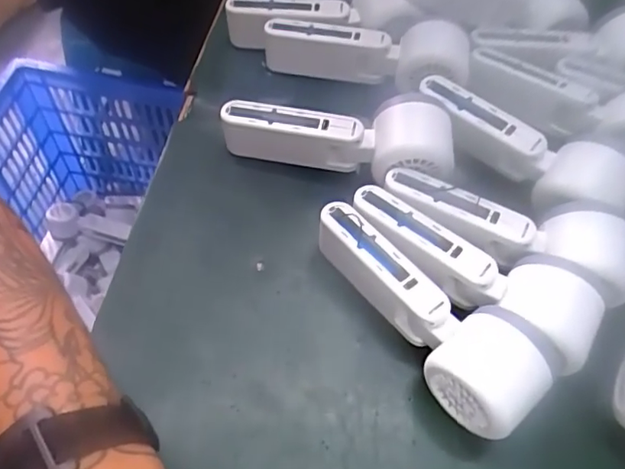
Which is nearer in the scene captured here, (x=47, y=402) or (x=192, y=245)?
(x=47, y=402)

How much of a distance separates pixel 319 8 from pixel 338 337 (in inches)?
10.46

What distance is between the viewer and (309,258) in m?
0.38

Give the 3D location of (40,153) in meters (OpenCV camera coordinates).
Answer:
(-0.484, -0.143, 0.970)

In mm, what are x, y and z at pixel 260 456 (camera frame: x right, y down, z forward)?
(-30, 126, 309)

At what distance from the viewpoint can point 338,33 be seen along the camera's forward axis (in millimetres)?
424

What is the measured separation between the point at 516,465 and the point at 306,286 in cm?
16.5

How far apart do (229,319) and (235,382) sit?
3.9 centimetres

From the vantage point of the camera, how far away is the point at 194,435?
0.31 metres

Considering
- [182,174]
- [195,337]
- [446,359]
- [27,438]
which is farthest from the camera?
[182,174]

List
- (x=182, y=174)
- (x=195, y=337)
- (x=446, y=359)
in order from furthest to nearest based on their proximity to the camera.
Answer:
(x=182, y=174) > (x=195, y=337) > (x=446, y=359)

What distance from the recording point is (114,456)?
232 millimetres

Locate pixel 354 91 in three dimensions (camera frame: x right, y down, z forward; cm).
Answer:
(3.6, -12.1, 46.0)

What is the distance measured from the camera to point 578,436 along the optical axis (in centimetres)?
31.9

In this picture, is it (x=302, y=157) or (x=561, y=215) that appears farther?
(x=302, y=157)

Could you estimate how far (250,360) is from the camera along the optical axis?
33.6cm

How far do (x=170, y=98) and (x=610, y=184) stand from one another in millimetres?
662

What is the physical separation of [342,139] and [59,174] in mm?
821

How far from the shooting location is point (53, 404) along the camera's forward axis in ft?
0.78

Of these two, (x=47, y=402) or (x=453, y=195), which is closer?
(x=47, y=402)

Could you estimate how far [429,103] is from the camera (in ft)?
1.25

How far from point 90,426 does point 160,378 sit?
91 millimetres

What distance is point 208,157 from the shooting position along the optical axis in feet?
1.30
